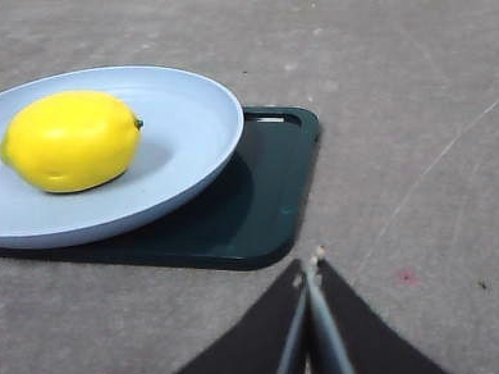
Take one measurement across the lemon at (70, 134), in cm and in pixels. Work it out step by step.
Actual size ≈ 5.9 cm
Edges: (70, 91), (70, 191)
Size in pixels = 191 − 91 = 100 px
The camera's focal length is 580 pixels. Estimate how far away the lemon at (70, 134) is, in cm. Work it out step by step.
Depth = focal length × actual size / size in pixels = 580 × 5.9 / 100 = 34.2 cm
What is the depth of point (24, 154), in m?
0.321
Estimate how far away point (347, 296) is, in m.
0.109
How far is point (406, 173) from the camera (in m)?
0.369
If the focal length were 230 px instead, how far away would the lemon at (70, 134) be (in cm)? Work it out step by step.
Depth = focal length × actual size / size in pixels = 230 × 5.9 / 100 = 13.6 cm
